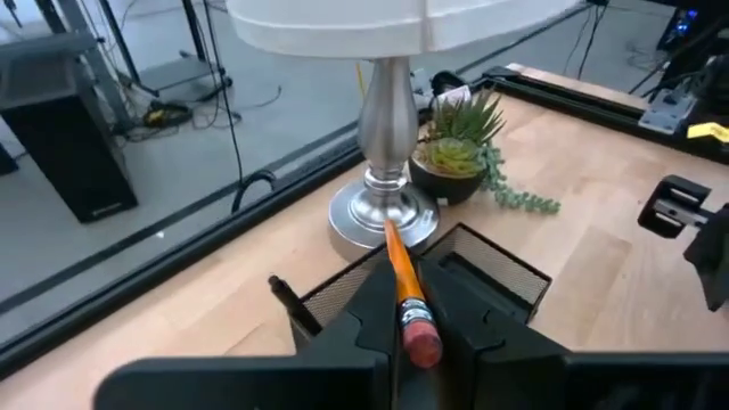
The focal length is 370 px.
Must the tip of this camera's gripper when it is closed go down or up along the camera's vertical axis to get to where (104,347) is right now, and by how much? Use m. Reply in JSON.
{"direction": "down", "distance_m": 0.104}

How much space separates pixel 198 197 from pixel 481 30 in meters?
1.93

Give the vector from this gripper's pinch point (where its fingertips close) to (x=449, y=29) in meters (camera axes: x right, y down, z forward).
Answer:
(0.028, -0.102, 0.060)

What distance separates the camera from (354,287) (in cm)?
28.5

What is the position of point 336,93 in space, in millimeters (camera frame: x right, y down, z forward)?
(-238, -887, 2849)

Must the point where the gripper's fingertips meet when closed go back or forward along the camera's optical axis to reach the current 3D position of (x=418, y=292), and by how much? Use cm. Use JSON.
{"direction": "back", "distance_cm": 2.0}

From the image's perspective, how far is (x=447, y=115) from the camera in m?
0.45

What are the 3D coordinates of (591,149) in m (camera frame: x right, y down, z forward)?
(0.356, -0.094, 0.581)

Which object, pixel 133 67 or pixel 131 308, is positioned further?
pixel 133 67

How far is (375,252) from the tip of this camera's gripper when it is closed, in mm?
172

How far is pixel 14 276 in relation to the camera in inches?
58.11

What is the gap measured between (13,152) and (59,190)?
39.74 inches

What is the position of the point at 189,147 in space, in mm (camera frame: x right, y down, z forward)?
(-1081, -372, 2231)

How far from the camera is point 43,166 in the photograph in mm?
1466

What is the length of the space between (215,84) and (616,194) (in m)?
3.02

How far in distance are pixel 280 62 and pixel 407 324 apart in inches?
143.53

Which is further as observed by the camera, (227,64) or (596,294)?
(227,64)

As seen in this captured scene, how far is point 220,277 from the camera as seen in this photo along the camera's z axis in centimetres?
38.3

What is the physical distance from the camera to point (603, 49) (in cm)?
340.8

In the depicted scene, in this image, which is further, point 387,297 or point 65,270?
point 65,270

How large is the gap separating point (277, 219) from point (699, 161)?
0.64 m

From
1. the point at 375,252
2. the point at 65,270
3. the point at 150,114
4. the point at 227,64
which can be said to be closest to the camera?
the point at 375,252

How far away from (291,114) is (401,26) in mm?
2566

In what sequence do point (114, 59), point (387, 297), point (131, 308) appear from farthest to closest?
point (114, 59) > point (131, 308) > point (387, 297)

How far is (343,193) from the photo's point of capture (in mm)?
438

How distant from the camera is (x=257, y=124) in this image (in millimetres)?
2485

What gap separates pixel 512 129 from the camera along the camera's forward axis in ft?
2.07
